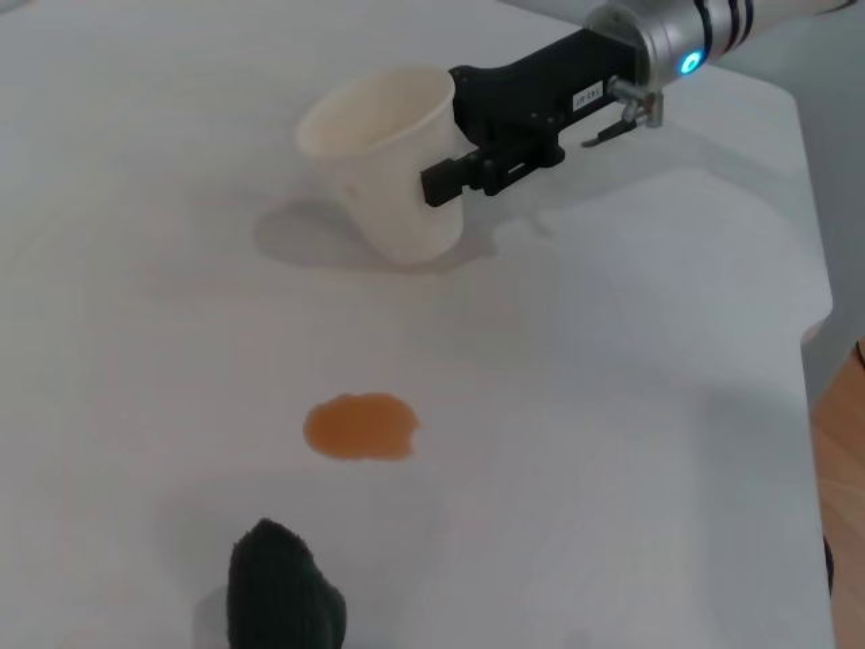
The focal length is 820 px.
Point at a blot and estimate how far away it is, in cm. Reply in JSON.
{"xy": [356, 426], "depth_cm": 34.8}
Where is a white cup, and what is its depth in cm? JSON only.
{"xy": [343, 131], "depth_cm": 41.8}
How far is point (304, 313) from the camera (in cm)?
40.0
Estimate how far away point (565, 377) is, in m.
0.401
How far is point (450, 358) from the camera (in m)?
0.395
